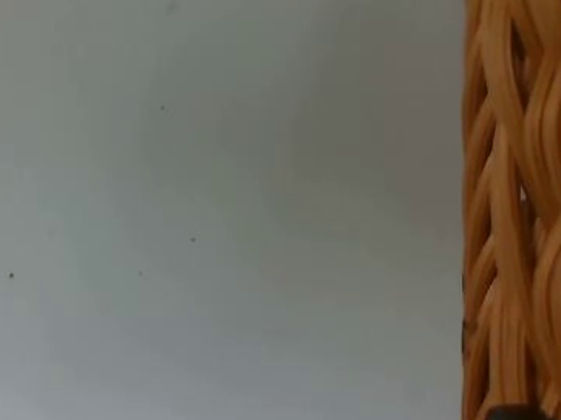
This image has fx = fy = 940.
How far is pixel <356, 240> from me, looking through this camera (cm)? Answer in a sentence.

Pixel <356, 240> lies at roughly 32.3 cm from the camera.

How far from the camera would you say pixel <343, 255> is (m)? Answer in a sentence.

Pixel <343, 255> appears at a camera distance of 0.320 m.

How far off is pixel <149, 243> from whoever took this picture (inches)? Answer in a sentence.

The distance from the camera to pixel <149, 243> is 11.1 in.

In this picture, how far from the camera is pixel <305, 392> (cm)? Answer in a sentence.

Seen from the camera, pixel <305, 392> lies at a depth of 31.0 cm.

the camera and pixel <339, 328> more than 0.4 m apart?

Nope.

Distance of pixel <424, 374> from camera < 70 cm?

Yep.

